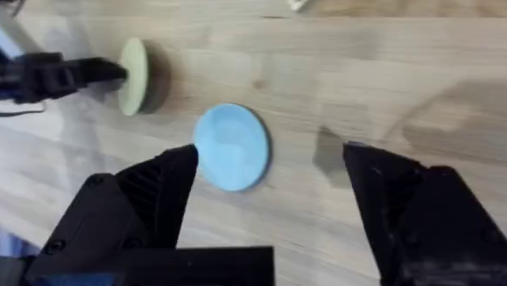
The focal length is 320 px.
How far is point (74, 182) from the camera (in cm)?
57.9
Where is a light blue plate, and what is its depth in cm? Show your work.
Pixel: (232, 146)
Endpoints: (222, 103), (243, 189)
Apparent size = sqrt((243 - 222)**2 + (189 - 103)**2) = 89 px
Actual size ~ 11.6 cm
Distance = focal length * actual size / apparent size = 320 * 11.6 / 89 = 41.7 cm
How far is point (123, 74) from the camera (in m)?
0.48
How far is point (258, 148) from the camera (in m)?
0.40
